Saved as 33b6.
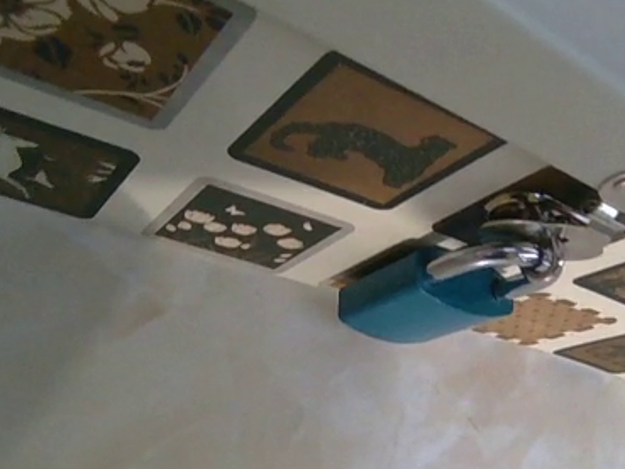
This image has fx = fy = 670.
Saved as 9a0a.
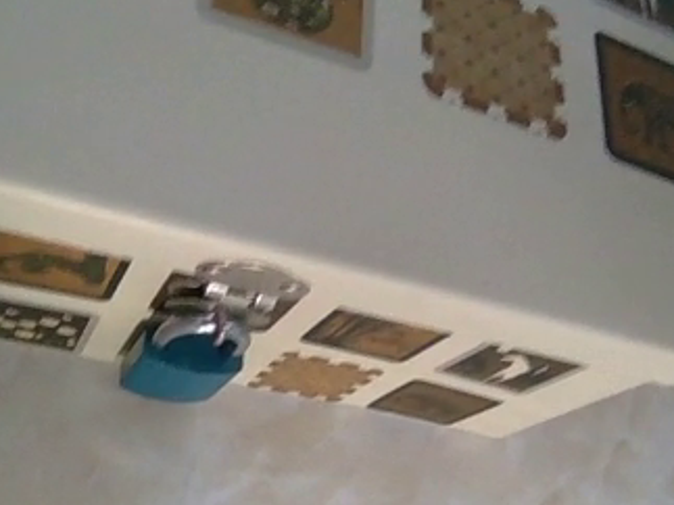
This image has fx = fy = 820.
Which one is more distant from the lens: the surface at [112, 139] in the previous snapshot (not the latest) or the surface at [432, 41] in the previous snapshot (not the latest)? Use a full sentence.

Measured from the camera, the farther of the surface at [112, 139] in the previous snapshot (not the latest) and the surface at [432, 41] in the previous snapshot (not the latest) is the surface at [112, 139] in the previous snapshot (not the latest).

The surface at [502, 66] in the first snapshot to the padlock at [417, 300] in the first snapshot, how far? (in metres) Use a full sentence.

The surface at [502, 66] in the first snapshot and the padlock at [417, 300] in the first snapshot are 0.057 m apart.

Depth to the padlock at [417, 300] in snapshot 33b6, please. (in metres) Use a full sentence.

From where the picture was taken, the padlock at [417, 300] in snapshot 33b6 is about 0.118 m away.

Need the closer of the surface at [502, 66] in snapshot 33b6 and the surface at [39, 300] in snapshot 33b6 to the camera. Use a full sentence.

The nearer to the camera, of the surface at [502, 66] in snapshot 33b6 and the surface at [39, 300] in snapshot 33b6, is the surface at [502, 66] in snapshot 33b6.

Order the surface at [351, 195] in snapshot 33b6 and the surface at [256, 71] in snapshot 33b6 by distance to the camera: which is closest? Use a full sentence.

Looking at the surface at [351, 195] in snapshot 33b6 and the surface at [256, 71] in snapshot 33b6, the camera sits closer to the surface at [256, 71] in snapshot 33b6.

